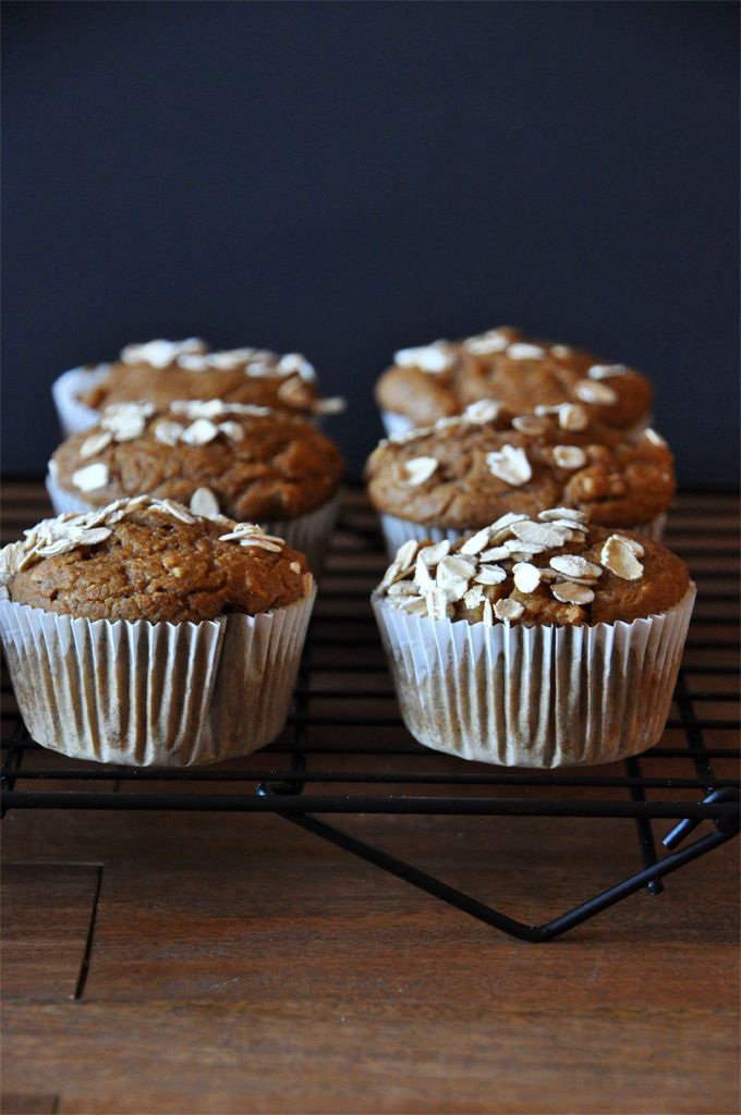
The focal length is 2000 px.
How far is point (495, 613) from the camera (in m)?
0.436
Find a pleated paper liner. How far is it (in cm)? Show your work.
Position in the image: (536, 685)
Endpoints: (396, 683), (672, 689)
Size in pixels = √((672 - 396)² + (689 - 683)²) = 276 px
True size ≈ 6.2 cm
Distance from the camera = focal length × true size / size in pixels = 2000 × 6.2 / 276 = 44.9 cm
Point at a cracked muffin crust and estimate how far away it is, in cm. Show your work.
Position in the image: (538, 574)
Endpoints: (384, 576), (688, 572)
Size in pixels = √((688 - 384)² + (576 - 572)²) = 304 px
True size ≈ 6.8 cm
Distance from the camera = focal length × true size / size in pixels = 2000 × 6.8 / 304 = 44.7 cm
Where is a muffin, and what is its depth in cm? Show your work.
Position in the image: (536, 639)
Endpoints: (384, 641), (685, 637)
Size in pixels = √((685 - 384)² + (641 - 637)²) = 301 px
True size ≈ 6.7 cm
Distance from the camera = focal length × true size / size in pixels = 2000 × 6.7 / 301 = 44.5 cm
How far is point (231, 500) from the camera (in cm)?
52.0
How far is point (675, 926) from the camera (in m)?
0.437
